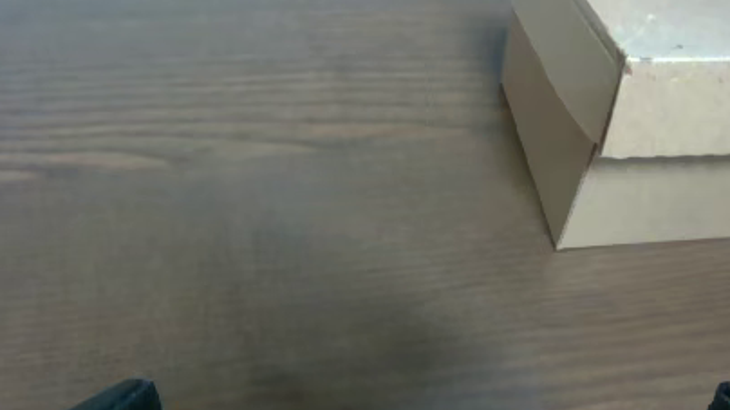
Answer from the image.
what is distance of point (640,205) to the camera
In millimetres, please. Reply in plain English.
The range from the camera to point (640,205) is 247 millimetres.
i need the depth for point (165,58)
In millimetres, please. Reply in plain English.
Point (165,58) sits 371 millimetres from the camera.
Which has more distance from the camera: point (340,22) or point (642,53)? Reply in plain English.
Seen from the camera, of point (642,53) and point (340,22) the further one is point (340,22).
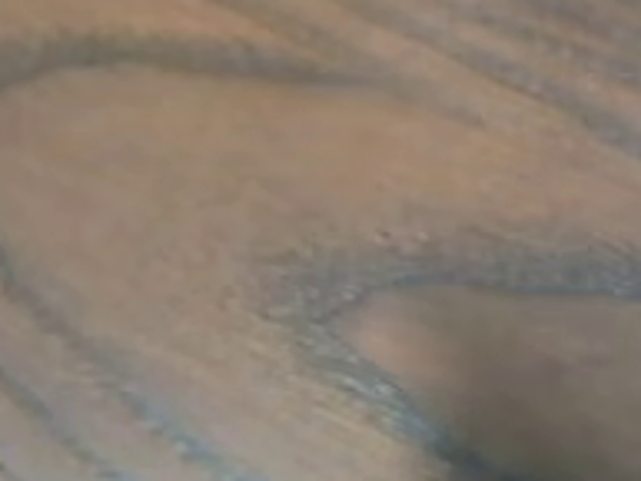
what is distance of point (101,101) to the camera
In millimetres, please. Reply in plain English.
The range from the camera to point (101,101) is 232 millimetres.
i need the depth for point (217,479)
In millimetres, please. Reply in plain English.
Point (217,479) sits 195 millimetres from the camera.
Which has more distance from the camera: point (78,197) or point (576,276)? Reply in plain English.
Seen from the camera, of point (576,276) and point (78,197) the further one is point (78,197).
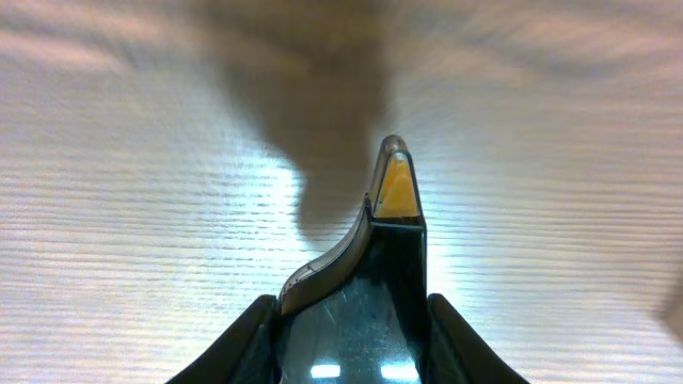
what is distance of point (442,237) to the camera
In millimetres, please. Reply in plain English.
The range from the camera to point (442,237) is 147 millimetres.
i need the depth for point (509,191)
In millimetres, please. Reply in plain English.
Point (509,191) sits 137 millimetres from the camera.
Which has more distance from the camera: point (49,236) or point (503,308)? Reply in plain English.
Seen from the camera, of point (503,308) and point (49,236) the further one is point (503,308).
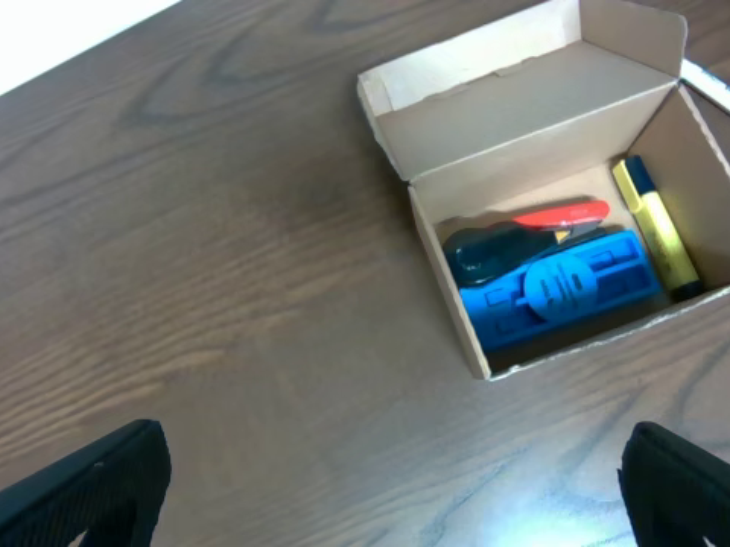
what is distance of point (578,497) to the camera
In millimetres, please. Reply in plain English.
The range from the camera to point (578,497) is 355 millimetres.
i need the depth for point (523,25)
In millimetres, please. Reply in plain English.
Point (523,25) sits 402 millimetres from the camera.
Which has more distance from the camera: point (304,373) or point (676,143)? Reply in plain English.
Seen from the camera, of point (676,143) and point (304,373) the further one is point (304,373).
